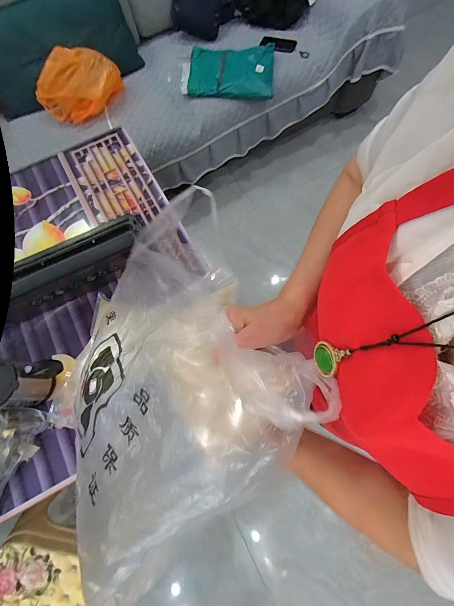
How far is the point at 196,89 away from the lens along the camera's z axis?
1084 millimetres

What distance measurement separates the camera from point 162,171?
1.204 meters

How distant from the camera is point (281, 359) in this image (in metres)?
0.296

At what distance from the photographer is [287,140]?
1.531m

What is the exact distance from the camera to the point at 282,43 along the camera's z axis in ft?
3.869

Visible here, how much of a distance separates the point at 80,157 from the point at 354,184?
717mm

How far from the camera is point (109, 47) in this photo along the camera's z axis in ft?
3.491

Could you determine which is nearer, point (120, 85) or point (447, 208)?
point (447, 208)

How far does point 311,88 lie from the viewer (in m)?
1.307

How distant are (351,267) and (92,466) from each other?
341 millimetres

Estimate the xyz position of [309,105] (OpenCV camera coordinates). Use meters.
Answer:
(0.407, -0.976, 1.399)

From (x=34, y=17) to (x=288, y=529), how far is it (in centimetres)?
194.4

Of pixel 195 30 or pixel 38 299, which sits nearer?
pixel 38 299

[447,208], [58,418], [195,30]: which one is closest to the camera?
[447,208]

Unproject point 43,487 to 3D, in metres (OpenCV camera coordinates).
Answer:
(-0.351, 0.353, 0.543)

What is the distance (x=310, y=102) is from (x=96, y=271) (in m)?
1.388

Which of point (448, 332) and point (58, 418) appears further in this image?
point (58, 418)

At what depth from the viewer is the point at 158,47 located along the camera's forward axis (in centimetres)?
113.6

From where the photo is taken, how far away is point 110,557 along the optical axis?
0.268 metres

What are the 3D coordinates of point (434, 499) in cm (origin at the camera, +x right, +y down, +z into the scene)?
(14.5, 13.7, 19.8)

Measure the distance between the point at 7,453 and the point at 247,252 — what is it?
1120mm

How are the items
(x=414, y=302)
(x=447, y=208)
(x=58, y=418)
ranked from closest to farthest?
(x=447, y=208) → (x=414, y=302) → (x=58, y=418)

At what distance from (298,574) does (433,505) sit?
3.803 ft
